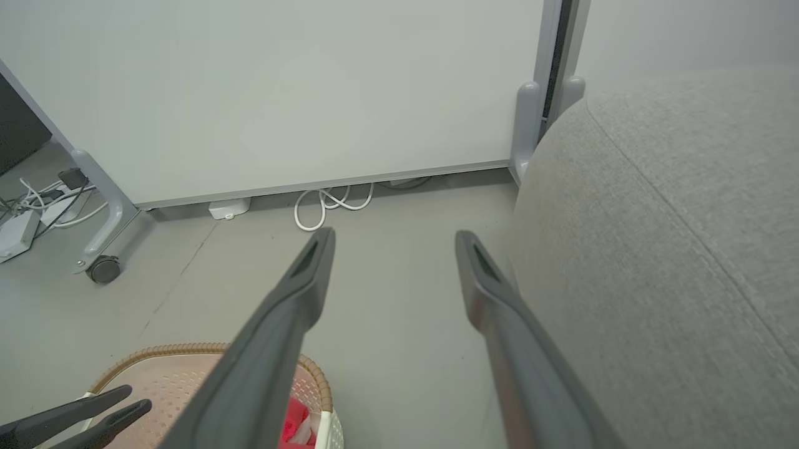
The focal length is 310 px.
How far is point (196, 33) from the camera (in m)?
0.493
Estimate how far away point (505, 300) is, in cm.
7.5
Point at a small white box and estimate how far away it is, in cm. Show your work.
Location: (228, 207)
Opposite edges: (210, 211), (248, 207)
Span in pixels = √((248 − 210)² + (211 − 207)²) = 38 px
True span ≈ 9.5 cm
Distance from the camera = focal length × true span / span in pixels = 310 × 9.5 / 38 = 77.5 cm
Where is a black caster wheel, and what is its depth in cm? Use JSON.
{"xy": [103, 270], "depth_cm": 65.7}
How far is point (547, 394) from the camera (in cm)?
5.6
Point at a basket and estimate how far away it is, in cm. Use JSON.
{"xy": [165, 371], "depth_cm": 36.6}
